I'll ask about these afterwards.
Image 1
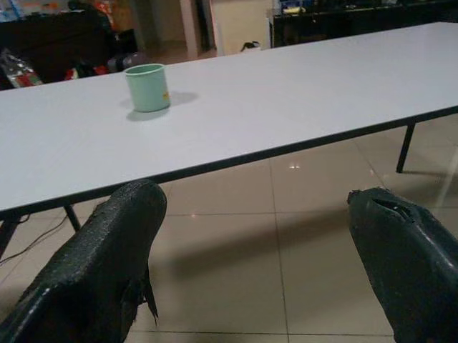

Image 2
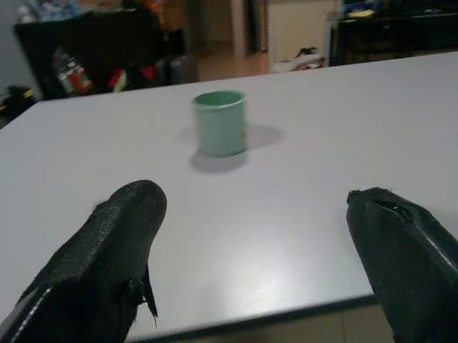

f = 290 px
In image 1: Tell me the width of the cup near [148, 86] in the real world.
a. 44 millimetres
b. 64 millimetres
b
